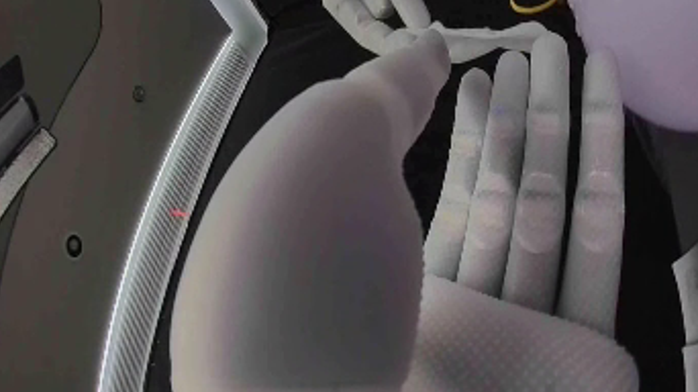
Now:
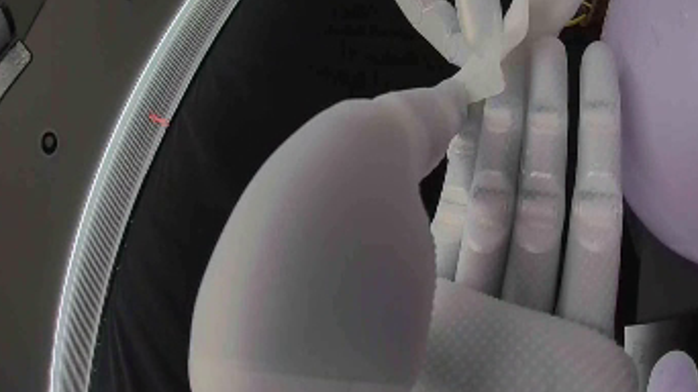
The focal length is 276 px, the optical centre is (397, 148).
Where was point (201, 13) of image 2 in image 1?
[209, 107]
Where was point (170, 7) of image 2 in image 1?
[179, 105]
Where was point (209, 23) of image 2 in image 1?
[218, 115]
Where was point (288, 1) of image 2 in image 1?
[291, 78]
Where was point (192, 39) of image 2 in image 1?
[204, 133]
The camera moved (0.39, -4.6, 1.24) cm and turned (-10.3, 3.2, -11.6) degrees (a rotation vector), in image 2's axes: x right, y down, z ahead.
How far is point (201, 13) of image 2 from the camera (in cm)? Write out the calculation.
Match in image 1: (209, 107)
Lens distortion: too large to triangulate
Depth by eye ≈ 108.1 cm
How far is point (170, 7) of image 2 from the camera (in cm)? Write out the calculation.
Match in image 1: (179, 105)
Lens distortion: too large to triangulate
Depth by eye ≈ 94.3 cm
